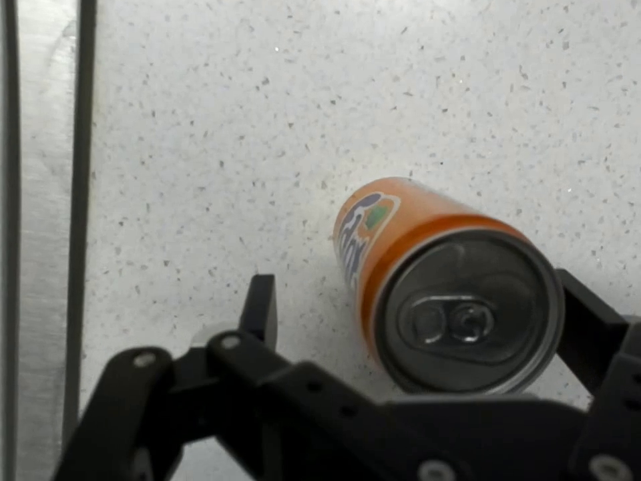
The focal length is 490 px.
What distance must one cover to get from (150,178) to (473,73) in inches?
6.48

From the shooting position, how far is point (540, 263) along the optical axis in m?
0.139

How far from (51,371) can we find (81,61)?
0.148m

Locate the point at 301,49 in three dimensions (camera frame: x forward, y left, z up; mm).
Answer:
(231, 9, 90)

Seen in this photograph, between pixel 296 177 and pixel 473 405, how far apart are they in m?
0.165

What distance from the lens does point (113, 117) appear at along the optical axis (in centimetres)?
22.9

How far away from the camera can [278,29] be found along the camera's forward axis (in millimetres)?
229

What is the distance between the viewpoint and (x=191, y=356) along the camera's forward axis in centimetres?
11.9

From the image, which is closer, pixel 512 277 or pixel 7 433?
pixel 512 277

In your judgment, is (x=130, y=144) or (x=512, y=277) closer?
(x=512, y=277)

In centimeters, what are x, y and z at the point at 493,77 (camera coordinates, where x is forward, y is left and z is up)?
(24.0, -8.4, 7.9)

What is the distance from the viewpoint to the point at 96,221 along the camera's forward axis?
0.778 feet

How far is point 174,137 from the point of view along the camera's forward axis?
0.769 ft

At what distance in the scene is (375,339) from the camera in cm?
13.9

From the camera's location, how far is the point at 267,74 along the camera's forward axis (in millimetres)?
232

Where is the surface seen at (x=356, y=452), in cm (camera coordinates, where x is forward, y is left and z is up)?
(7.5, -0.5, -3.3)

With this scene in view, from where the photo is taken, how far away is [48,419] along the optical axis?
0.244m

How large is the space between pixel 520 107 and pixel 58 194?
0.732 ft

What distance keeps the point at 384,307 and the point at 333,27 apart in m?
0.151

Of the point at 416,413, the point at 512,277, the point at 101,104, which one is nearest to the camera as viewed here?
the point at 416,413

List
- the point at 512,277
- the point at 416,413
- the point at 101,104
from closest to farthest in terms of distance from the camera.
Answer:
1. the point at 416,413
2. the point at 512,277
3. the point at 101,104

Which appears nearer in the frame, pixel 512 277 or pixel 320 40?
pixel 512 277

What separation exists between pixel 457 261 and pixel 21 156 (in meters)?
0.189
